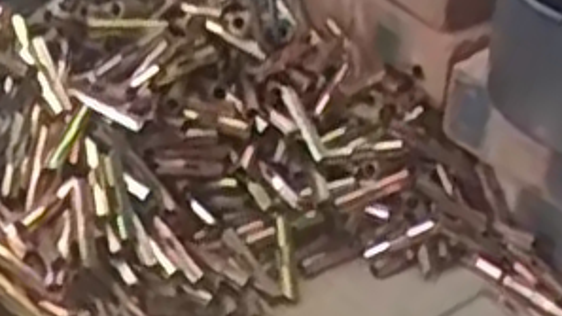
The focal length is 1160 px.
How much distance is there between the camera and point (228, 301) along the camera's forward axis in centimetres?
62.0

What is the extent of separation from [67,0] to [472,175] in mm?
253

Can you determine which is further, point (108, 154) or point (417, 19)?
point (417, 19)

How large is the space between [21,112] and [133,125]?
59 mm

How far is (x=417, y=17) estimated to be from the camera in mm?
686

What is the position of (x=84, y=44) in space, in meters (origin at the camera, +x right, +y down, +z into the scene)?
(-0.111, -0.064, 0.647)

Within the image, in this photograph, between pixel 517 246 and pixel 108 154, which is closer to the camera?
pixel 108 154

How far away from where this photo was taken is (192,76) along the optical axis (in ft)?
2.131

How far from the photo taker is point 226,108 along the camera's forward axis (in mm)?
653

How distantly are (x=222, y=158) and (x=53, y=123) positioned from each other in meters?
0.102

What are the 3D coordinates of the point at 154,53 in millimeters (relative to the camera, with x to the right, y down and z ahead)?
(-71, -58, 642)

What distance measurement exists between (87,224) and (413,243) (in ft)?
0.615

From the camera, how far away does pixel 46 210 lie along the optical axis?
23.03 inches

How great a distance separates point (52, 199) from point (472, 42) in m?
0.253

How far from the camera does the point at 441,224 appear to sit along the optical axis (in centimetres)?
66.9

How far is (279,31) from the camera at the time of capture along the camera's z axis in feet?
2.222

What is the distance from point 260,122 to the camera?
0.655 m

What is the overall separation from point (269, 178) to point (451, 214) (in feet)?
0.352

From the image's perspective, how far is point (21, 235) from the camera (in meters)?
0.574

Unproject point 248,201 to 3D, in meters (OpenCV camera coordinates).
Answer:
(-0.019, 0.025, 0.663)
